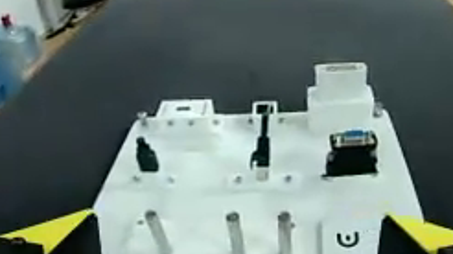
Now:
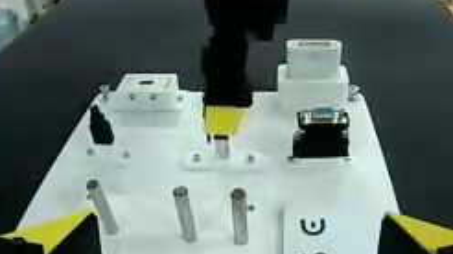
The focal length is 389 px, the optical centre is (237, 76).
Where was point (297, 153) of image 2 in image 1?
[330, 172]
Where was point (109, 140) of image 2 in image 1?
[155, 168]
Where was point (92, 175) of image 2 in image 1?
[146, 204]
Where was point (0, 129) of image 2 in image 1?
[43, 158]
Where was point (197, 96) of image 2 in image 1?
[232, 119]
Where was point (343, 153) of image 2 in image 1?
[372, 170]
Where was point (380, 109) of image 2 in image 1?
[403, 124]
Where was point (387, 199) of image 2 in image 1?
[413, 210]
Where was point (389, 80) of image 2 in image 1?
[409, 93]
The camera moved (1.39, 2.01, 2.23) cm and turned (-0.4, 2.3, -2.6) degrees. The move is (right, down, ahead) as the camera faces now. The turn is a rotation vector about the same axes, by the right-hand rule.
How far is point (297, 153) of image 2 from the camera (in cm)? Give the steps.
In image 1: (330, 172)
Lens distortion: too large to triangulate
Depth by eye ≈ 26.2 cm
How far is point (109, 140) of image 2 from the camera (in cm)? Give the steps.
In image 1: (155, 168)
Lens distortion: too large to triangulate
Depth by eye ≈ 27.5 cm
